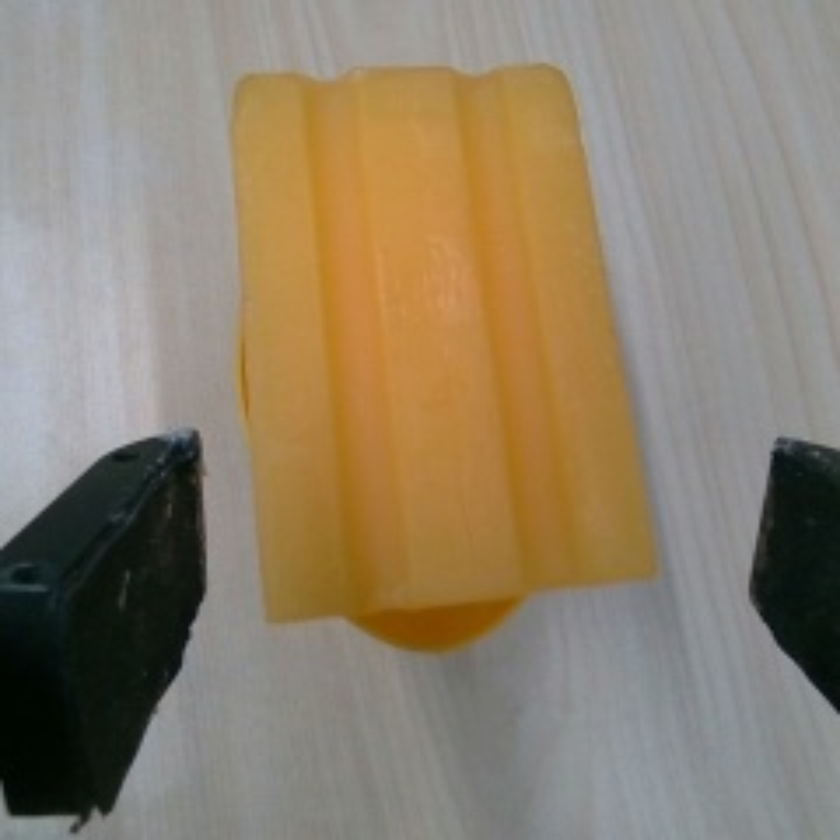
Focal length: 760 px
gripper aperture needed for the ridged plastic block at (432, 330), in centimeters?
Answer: Around 7.1 cm, I'd say.
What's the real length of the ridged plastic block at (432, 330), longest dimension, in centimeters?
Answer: I make the ridged plastic block at (432, 330) about 11.8 cm.
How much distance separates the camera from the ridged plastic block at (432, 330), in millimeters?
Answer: Looks like 142 mm.
